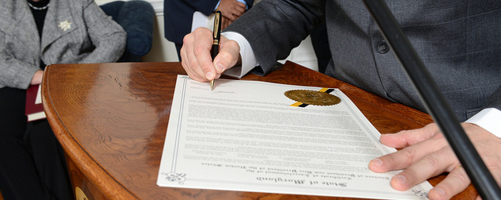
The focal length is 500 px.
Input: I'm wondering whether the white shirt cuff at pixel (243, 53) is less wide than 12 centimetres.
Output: Yes
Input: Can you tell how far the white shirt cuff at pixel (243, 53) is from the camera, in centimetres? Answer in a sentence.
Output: The white shirt cuff at pixel (243, 53) lies at roughly 81.6 centimetres from the camera.
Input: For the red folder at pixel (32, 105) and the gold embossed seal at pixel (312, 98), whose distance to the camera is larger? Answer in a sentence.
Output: Between the gold embossed seal at pixel (312, 98) and the red folder at pixel (32, 105), the one that lies farther from the camera is the red folder.
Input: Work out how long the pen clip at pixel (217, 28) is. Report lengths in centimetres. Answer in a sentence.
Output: The estimate for the length of the pen clip at pixel (217, 28) is 5.2 centimetres.
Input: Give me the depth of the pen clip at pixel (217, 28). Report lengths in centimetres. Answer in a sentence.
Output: From the lens, the pen clip at pixel (217, 28) is about 77.4 centimetres away.
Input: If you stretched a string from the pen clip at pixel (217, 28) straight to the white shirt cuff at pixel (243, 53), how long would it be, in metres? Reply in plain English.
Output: Straight-line distance, the pen clip at pixel (217, 28) to the white shirt cuff at pixel (243, 53): 0.068 metres.
